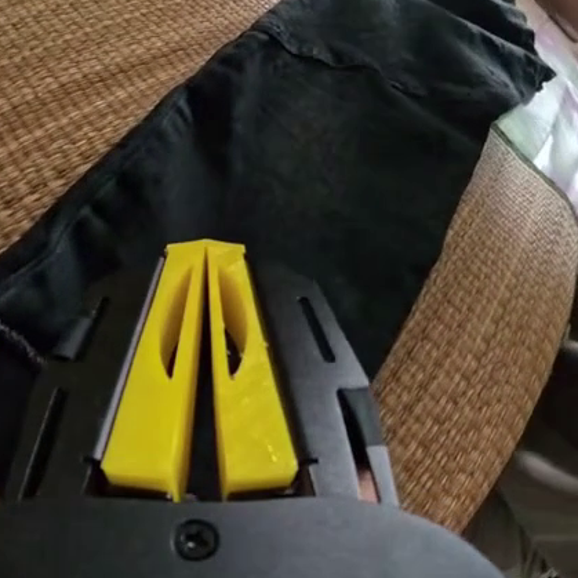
Input: Depth-wise, point [500, 135] or point [261, 87]: which comes first?
Output: point [261, 87]
Input: Depth of point [457, 399] from the viewer (centimetres)? Round it. Digits only.
Output: 25
Input: Could you tell me how far apart point [406, 293] and point [466, 511] really are (centimetres)? Round it. Digits only.
Output: 15
Input: farther from camera: point [466, 511] than point [455, 159]?
Output: Nope
Input: How far off is point [395, 211] from whoever took this picture (centimetres)? Round it. Digits only.
Output: 28
Input: Now find how far point [457, 399] is from point [500, 135]. Give it in centimetres. Round it. Digits only.
Output: 32
Input: How far off is point [406, 293] from whoever took this picture (centimetres)? Round it. Digits only.
Output: 26
Input: I'd like to know the distance between point [455, 159] and point [395, 211]. Give it in centimetres. Round it. Digits only.
Output: 10
